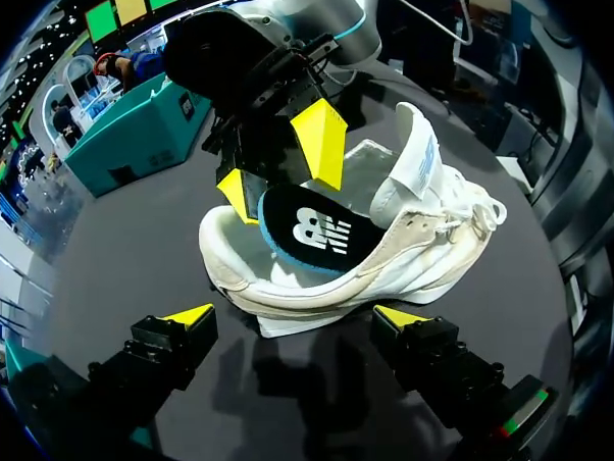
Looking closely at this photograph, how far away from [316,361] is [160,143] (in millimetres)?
393

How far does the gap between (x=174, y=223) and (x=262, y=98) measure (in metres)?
0.217

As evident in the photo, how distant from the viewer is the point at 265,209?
0.101 meters

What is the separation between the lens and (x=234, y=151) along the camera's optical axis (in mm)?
129

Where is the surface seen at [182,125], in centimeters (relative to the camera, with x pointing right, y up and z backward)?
(-23.2, 19.6, -31.9)

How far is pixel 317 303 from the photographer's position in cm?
12.0

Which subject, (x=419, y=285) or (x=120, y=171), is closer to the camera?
(x=419, y=285)

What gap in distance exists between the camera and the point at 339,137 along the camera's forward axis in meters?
0.099

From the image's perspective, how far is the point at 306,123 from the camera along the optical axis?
0.095 m

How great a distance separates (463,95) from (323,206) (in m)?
4.006

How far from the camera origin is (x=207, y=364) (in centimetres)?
16.3

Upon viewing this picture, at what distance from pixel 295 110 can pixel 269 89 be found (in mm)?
46

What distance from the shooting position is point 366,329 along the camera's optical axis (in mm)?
176

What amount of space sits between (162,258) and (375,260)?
9.94 inches

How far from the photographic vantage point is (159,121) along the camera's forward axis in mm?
255

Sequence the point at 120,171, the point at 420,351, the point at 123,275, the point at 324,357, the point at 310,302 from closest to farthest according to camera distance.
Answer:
1. the point at 420,351
2. the point at 310,302
3. the point at 324,357
4. the point at 123,275
5. the point at 120,171

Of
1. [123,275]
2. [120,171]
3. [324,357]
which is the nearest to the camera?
[324,357]

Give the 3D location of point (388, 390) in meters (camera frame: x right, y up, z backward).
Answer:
(0.072, -0.140, -0.141)

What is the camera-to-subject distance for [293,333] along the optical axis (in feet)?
0.574

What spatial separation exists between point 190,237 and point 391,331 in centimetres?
24.9

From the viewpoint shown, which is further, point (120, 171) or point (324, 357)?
point (120, 171)

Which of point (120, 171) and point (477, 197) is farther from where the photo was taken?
point (120, 171)

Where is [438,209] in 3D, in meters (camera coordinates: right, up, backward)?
(0.078, 0.012, -0.112)
